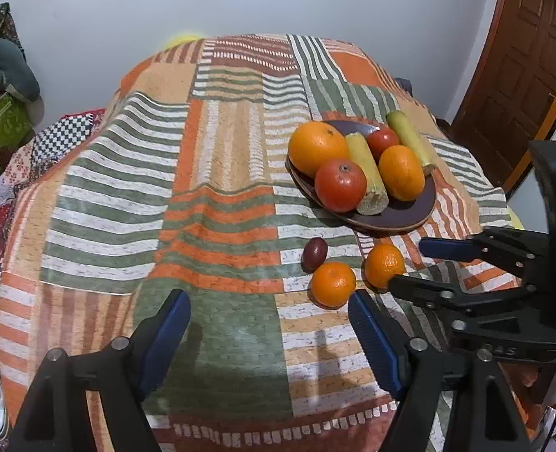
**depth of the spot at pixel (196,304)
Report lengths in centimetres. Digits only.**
17

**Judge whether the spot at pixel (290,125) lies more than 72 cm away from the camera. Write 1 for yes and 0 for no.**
0

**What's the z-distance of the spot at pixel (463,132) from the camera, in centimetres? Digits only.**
162

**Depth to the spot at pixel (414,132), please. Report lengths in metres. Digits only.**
0.29

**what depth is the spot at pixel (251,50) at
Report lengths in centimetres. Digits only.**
44

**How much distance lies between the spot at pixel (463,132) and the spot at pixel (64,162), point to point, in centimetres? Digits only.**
245

